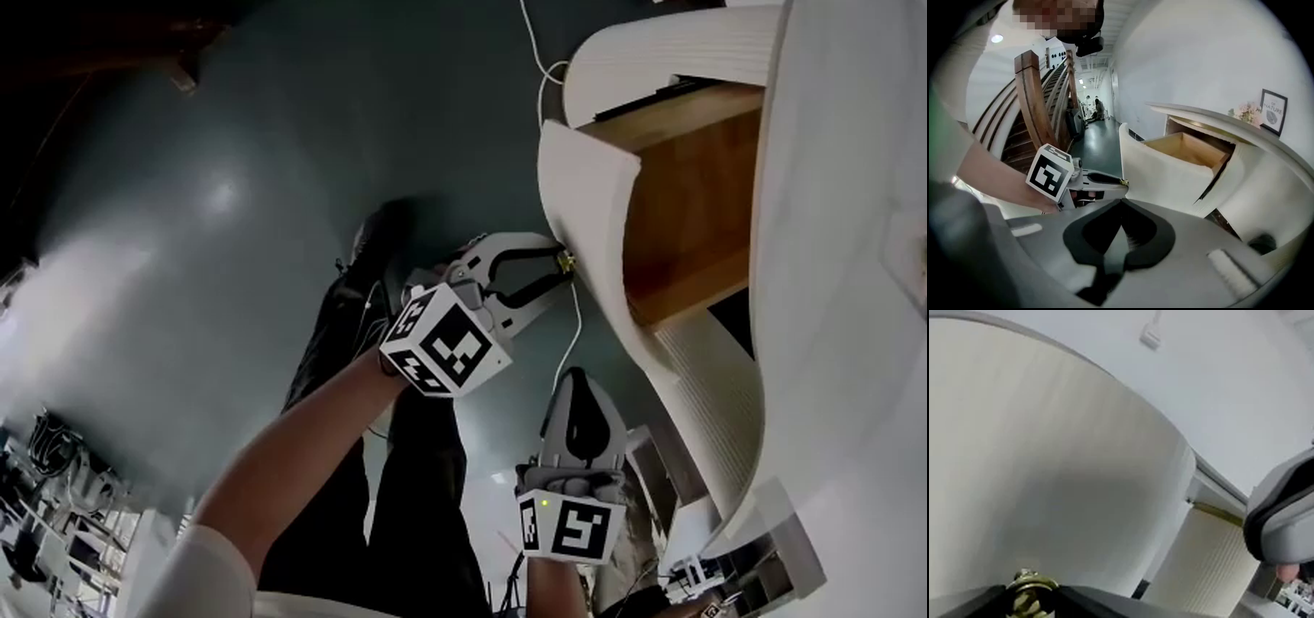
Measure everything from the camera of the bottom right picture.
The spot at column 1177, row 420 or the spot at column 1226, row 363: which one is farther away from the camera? the spot at column 1226, row 363
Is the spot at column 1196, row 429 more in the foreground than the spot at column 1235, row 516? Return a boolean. false
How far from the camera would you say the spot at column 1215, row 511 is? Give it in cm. 69.2 cm
